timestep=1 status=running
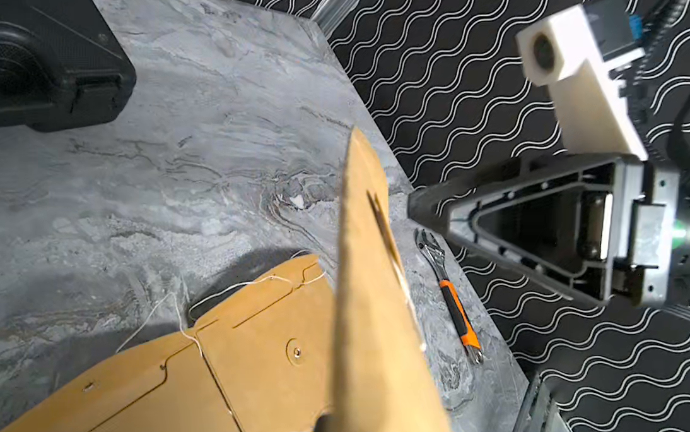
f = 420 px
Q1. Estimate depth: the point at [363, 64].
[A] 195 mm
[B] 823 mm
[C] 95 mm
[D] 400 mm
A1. [B]

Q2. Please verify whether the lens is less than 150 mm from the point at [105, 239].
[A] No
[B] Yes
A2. [A]

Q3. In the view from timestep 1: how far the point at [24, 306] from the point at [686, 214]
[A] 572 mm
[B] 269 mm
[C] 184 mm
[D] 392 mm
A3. [D]

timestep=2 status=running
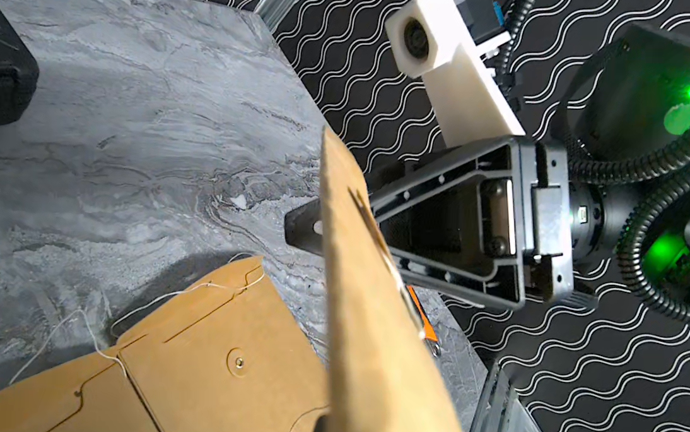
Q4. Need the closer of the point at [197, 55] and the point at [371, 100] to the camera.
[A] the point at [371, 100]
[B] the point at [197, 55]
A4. [B]

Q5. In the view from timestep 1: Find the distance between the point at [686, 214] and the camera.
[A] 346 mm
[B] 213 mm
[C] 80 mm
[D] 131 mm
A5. [B]

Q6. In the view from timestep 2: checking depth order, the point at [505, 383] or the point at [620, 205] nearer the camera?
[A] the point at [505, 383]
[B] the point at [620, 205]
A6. [B]

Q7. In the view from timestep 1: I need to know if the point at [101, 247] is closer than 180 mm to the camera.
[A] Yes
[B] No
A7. [B]

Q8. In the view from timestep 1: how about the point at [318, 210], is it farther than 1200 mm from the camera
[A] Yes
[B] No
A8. [B]

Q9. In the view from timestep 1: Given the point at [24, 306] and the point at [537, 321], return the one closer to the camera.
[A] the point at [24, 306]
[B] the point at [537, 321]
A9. [A]

